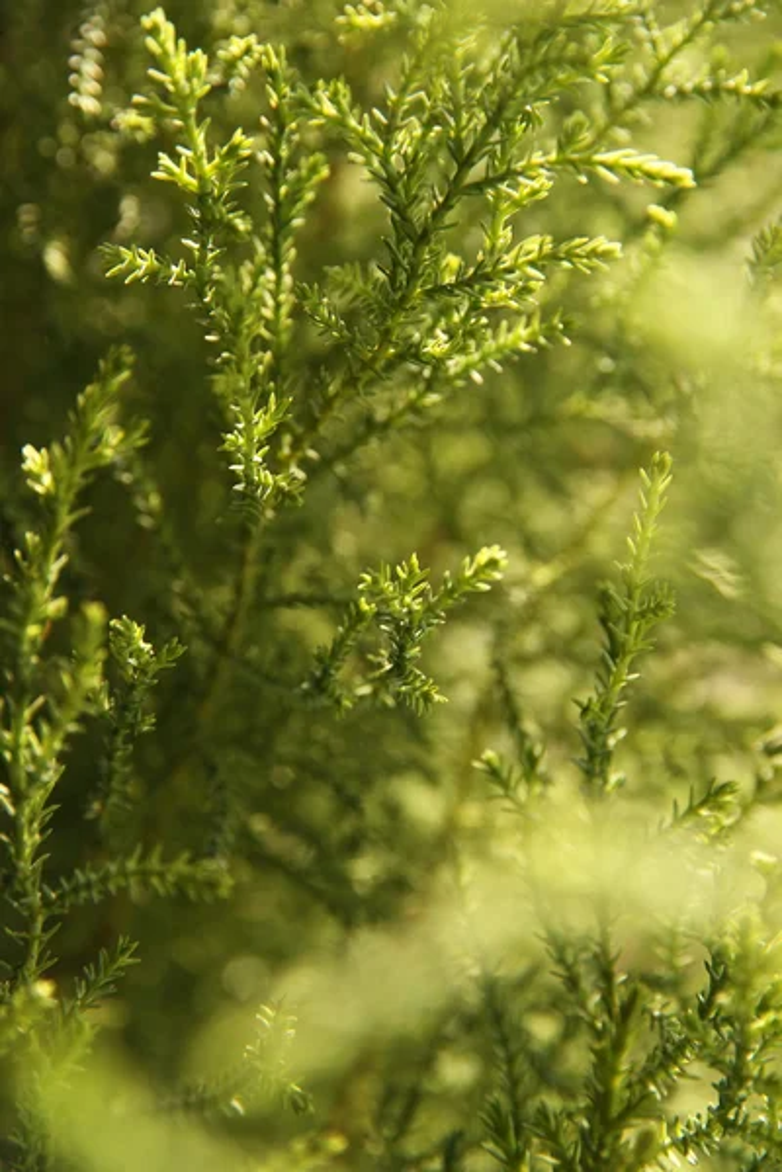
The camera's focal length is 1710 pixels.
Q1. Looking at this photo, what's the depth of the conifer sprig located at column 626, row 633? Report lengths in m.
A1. About 0.345 m.

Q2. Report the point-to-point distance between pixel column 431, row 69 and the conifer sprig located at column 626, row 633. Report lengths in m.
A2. I get 0.121 m.

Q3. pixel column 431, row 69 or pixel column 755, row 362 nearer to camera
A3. Pixel column 431, row 69 is closer.

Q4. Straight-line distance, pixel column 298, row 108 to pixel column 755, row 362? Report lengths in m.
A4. 0.147 m or so.

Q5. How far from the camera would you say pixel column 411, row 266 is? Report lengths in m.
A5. Close to 0.336 m.

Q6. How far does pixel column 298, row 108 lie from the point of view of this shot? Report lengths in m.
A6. I'd say 0.341 m.

